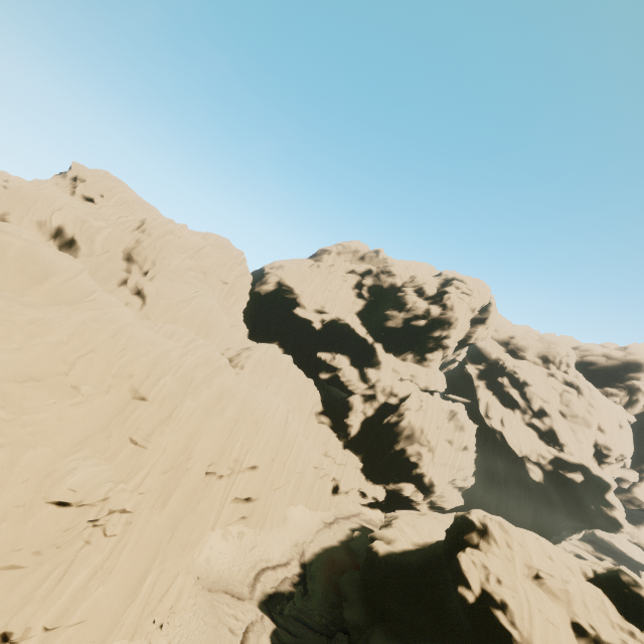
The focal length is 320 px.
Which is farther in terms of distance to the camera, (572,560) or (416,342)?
(416,342)

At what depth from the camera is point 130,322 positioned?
75.2ft

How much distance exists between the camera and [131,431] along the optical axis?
1995 centimetres

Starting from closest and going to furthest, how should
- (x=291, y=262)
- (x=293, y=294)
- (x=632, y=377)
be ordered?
(x=293, y=294) → (x=291, y=262) → (x=632, y=377)

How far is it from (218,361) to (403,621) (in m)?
22.5

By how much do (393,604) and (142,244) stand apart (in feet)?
132

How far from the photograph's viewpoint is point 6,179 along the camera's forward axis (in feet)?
107

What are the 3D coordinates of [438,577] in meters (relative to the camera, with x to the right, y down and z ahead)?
(7.38, 16.20, 20.45)

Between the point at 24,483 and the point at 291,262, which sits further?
the point at 291,262

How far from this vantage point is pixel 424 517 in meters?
30.0

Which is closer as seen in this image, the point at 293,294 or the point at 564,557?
the point at 564,557

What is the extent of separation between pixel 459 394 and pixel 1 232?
69.3 m

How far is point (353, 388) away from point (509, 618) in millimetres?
30815

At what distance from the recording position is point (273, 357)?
41.6 metres

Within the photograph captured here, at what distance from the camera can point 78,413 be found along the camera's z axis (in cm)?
1842

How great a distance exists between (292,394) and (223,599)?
2262 centimetres

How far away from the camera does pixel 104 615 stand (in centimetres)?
1524

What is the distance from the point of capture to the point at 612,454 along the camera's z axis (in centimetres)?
5231

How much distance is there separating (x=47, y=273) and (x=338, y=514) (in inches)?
1424

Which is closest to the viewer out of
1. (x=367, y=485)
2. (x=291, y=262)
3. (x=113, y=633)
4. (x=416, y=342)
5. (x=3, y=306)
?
(x=113, y=633)

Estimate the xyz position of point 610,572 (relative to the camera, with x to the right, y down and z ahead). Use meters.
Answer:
(16.41, 14.23, 18.33)

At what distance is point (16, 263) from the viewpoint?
18922 millimetres

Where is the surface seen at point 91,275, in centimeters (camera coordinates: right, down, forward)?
(-2367, -480, 3300)
